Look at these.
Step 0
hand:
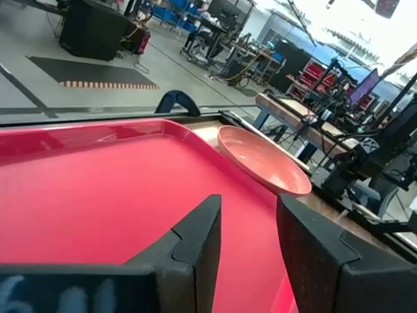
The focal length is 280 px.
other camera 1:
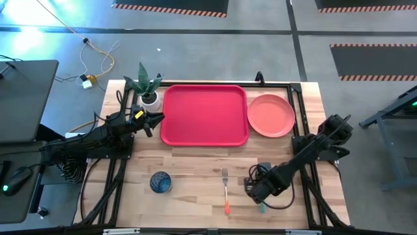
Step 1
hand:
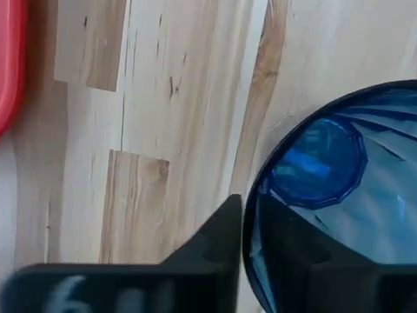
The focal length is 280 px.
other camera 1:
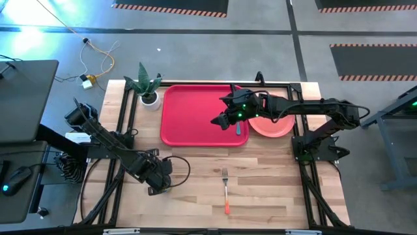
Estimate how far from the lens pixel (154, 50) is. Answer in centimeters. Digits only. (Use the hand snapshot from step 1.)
18
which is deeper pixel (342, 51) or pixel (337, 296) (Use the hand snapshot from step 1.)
pixel (342, 51)
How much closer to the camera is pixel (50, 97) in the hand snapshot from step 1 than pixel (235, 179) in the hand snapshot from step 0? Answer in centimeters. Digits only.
33
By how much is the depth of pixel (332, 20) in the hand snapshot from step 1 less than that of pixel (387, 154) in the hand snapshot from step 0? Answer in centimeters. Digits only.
47
